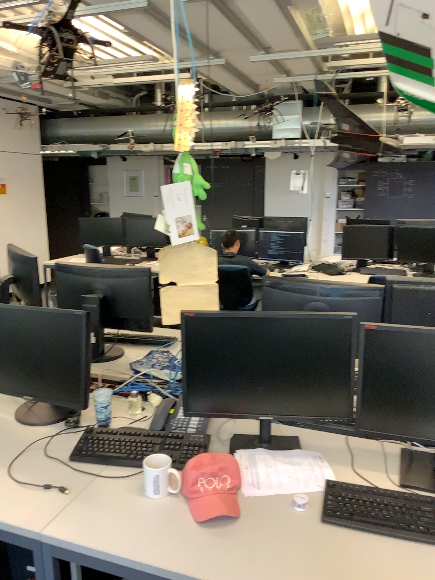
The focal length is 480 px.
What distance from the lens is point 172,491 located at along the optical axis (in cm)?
142

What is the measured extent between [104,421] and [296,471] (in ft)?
2.56

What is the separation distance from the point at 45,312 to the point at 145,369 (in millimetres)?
594

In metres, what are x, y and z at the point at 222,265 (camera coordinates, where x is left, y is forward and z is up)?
(-0.05, 4.73, 0.18)

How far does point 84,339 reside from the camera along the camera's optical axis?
72.6 inches

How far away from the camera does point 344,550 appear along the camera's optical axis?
47.6 inches

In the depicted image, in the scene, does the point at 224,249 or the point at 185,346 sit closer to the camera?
the point at 185,346

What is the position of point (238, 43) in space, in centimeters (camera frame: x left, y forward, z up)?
(-19, 419, 209)

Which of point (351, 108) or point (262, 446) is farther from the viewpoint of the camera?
point (351, 108)

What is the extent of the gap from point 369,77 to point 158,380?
3.46 metres

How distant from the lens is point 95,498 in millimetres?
1396

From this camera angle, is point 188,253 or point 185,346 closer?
point 185,346

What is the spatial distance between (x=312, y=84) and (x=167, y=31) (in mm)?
1403

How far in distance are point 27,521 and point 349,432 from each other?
1077mm

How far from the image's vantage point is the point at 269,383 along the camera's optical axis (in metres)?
1.56

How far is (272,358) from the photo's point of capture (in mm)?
1548

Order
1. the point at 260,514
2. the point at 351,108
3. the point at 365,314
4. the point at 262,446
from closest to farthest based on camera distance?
1. the point at 260,514
2. the point at 262,446
3. the point at 365,314
4. the point at 351,108

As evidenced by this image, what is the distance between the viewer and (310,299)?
86.4 inches

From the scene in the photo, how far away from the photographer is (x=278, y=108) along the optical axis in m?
4.65

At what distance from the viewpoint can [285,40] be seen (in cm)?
403

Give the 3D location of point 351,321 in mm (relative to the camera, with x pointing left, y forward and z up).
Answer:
(-420, 1505, -119)

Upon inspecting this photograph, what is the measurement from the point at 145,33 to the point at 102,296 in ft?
8.26

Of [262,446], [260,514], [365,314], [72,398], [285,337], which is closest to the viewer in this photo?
[260,514]
